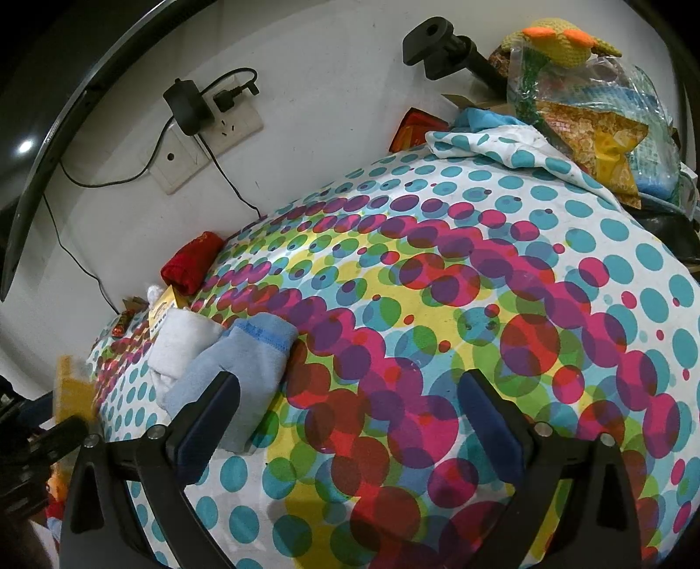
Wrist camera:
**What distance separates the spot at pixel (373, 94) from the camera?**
Approximately 27.4 centimeters

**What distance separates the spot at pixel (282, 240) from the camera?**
Approximately 29.2 centimeters

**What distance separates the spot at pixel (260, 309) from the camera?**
Approximately 22.5 centimeters

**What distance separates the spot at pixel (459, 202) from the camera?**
Approximately 20.4 centimeters

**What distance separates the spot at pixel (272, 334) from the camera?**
Approximately 16.5 centimeters

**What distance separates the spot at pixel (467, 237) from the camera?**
Approximately 17.5 centimeters

